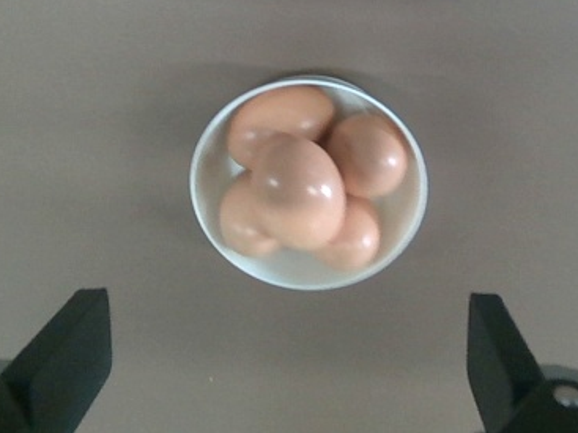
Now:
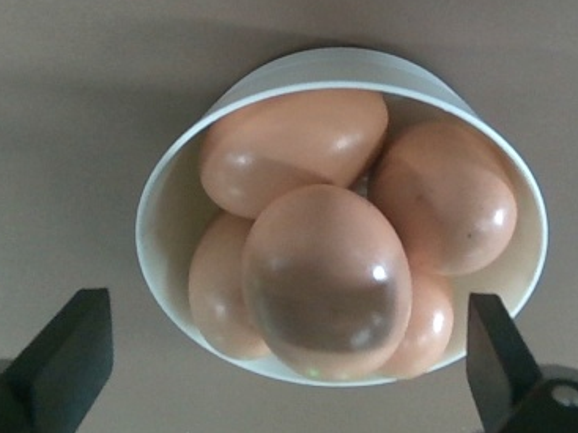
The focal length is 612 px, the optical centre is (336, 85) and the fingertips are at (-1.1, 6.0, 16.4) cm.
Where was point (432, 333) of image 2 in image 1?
[363, 240]
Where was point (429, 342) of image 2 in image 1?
[361, 245]
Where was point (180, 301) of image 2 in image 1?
[214, 229]
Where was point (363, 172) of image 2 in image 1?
[319, 139]
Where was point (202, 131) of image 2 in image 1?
[229, 120]
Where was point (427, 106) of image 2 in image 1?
[358, 105]
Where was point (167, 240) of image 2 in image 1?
[207, 190]
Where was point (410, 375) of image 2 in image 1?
[354, 274]
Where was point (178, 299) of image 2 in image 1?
[213, 228]
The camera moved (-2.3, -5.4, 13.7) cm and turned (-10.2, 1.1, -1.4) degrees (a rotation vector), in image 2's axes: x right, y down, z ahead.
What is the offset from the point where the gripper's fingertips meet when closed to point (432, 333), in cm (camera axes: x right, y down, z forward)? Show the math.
In image 1: (363, 240)
Lens distortion: small
Corrected for the turn = (363, 240) rotated by (10.2, -1.1, 1.4) degrees = (348, 128)
Parallax in y = 128 − 333 = -205 px
Pixels from centre = 128 − 85 = 43 px
Depth = (focal length × move down − pixels from centre × move ahead) / parallax = (612 × (-5.4) − 43 × 13.7) / (-205) = (-3304.8 − 589.1) / (-205) = -3893.9 / (-205) = 19.0 cm
Right of the camera = (x − centre x) × depth / focal length = (432 − 336) × 19.0 / 612 = 3.0 cm
Down from the camera = (y − centre y) × depth / focal length = (333 − 85) × 19.0 / 612 = 7.7 cm
From the fingertips = (right, down, depth) − fingertips = (3.0, 7.7, 19.0) − (-1.1, 6.0, 16.4) = (4.1, 1.7, 2.6) cm
Between the fingers? no
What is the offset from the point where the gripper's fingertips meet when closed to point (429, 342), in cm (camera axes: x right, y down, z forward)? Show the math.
In image 1: (361, 245)
Lens distortion: small
Corrected for the turn = (361, 245) rotated by (10.2, -1.1, 1.4) degrees = (346, 133)
Parallax in y = 133 − 342 = -209 px
Pixels from centre = 133 − 85 = 48 px
Depth = (focal length × move down − pixels from centre × move ahead) / parallax = (612 × (-5.4) − 48 × 13.7) / (-209) = (-3304.8 − 657.6) / (-209) = -3962.4 / (-209) = 19.0 cm
Right of the camera = (x − centre x) × depth / focal length = (429 − 336) × 19.0 / 612 = 2.9 cm
Down from the camera = (y − centre y) × depth / focal length = (342 − 85) × 19.0 / 612 = 8.0 cm
From the fingertips = (right, down, depth) − fingertips = (2.9, 8.0, 19.0) − (-1.1, 6.0, 16.4) = (4.0, 2.0, 2.6) cm
Between the fingers? no
